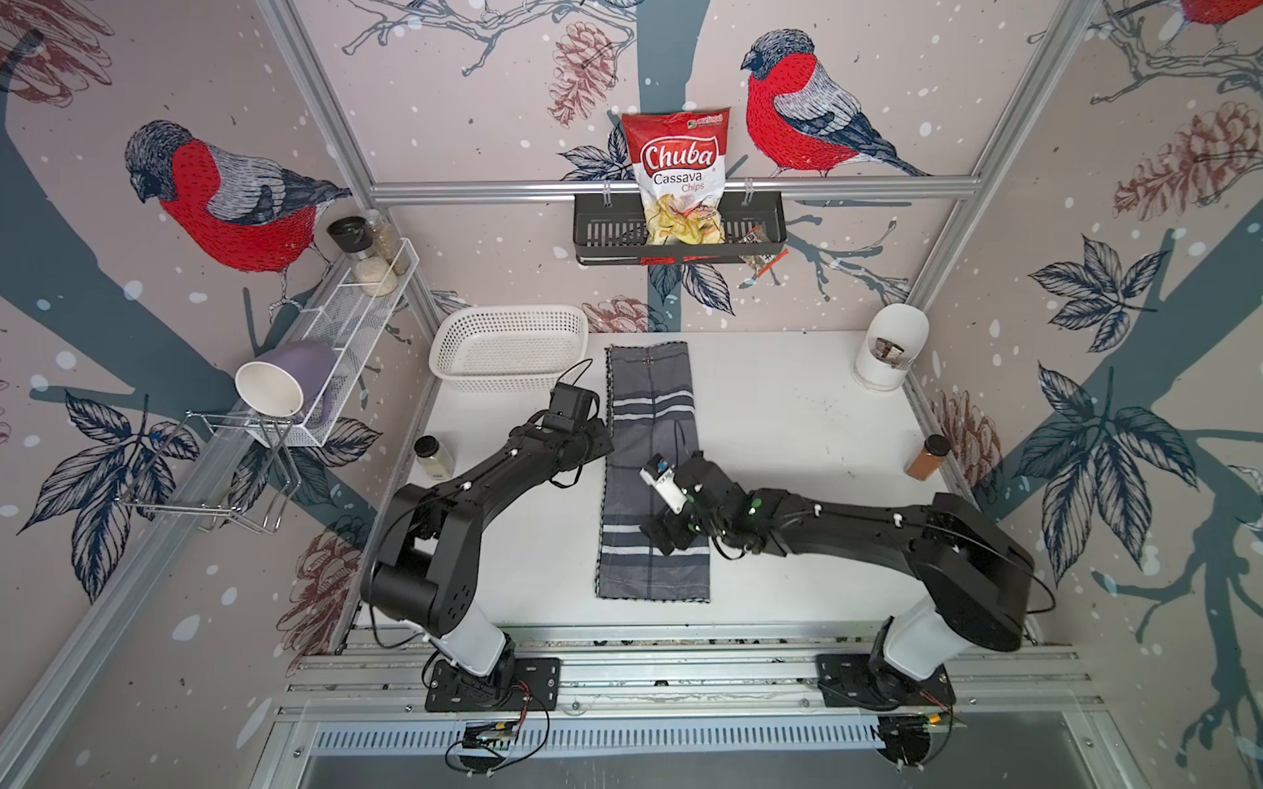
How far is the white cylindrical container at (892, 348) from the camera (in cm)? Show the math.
Endpoints: (874, 390), (909, 306)
Actual span ≈ 20.1 cm
Span in the image = √((909 − 874)² + (390 − 306)²) = 91 px
Focal length ≈ 480 px
Depth = focal length × actual span / span in the image = 480 × 20.1 / 91 = 106.0 cm
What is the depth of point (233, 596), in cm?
66.6
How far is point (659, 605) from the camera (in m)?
0.820
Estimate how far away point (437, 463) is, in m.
0.941
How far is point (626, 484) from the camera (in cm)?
97.7
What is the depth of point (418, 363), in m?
1.149
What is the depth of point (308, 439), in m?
0.649
